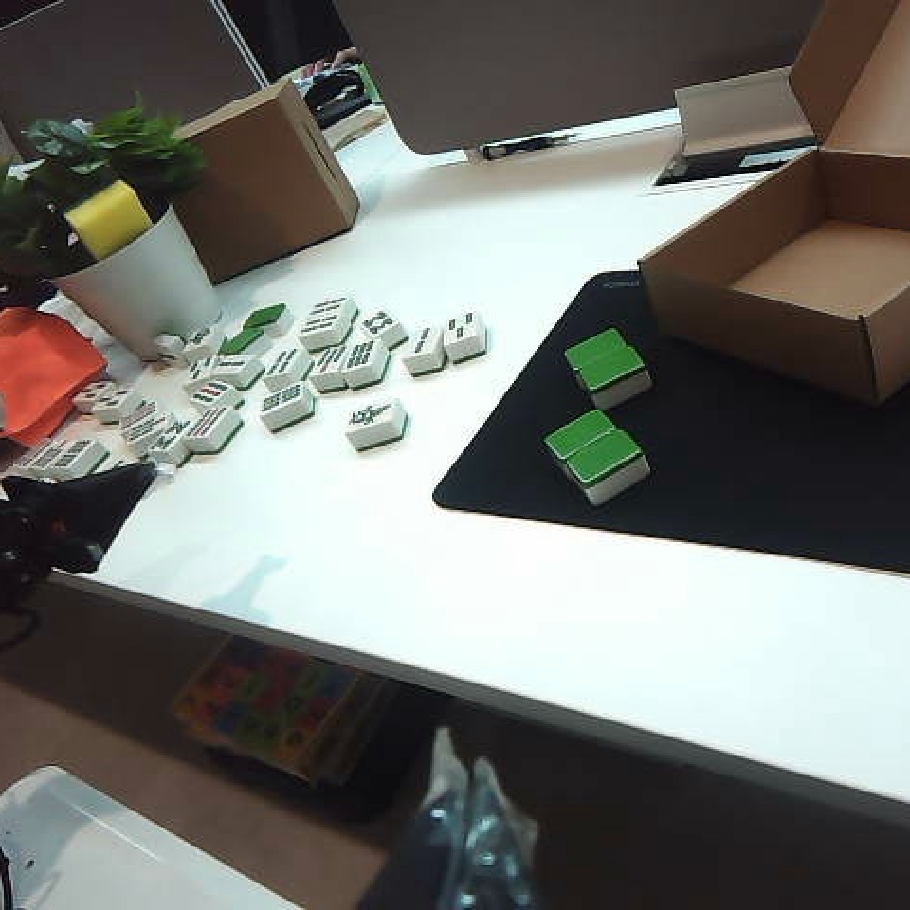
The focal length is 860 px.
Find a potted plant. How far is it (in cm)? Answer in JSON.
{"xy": [146, 289], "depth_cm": 97.3}
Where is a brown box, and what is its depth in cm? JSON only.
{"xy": [273, 194], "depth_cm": 109.0}
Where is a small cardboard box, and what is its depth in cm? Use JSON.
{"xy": [867, 254], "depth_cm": 64.3}
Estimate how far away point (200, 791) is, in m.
1.554
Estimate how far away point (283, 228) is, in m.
1.119
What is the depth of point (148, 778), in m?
1.625
